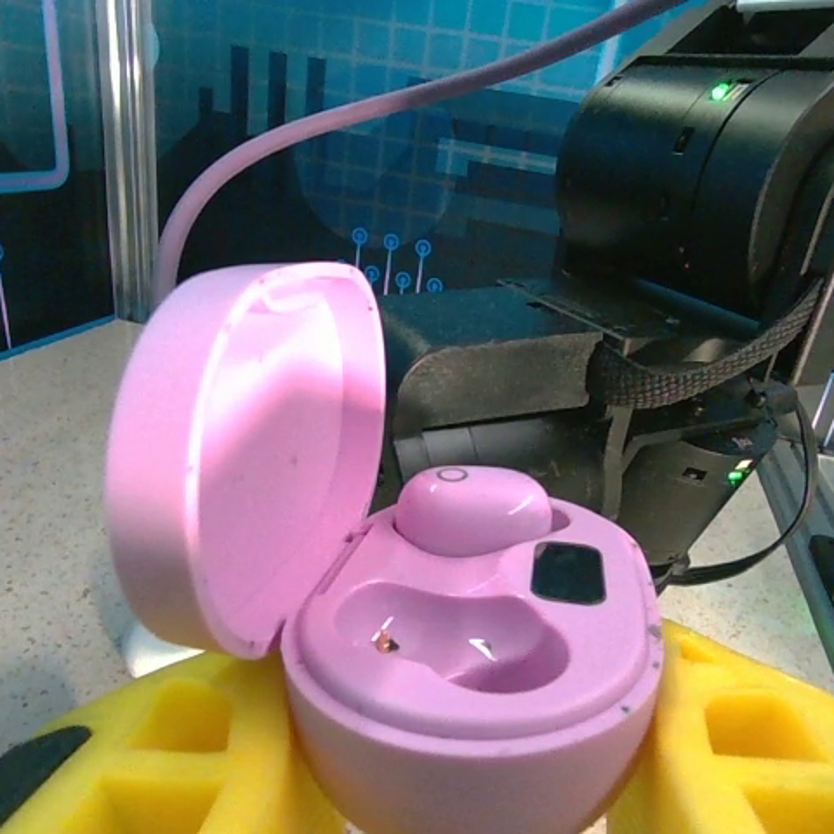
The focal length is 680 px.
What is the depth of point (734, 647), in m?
0.402
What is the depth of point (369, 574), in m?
0.081
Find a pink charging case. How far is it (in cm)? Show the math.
Position in the image: (464, 633)
Opposite edges: (141, 338), (611, 799)
Apparent span = sqrt((611 - 141)**2 + (799 - 338)**2) = 658 px
True span ~ 6.6 cm
Depth = focal length * true span / apparent span = 680 * 6.6 / 658 = 6.8 cm
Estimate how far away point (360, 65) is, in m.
0.681
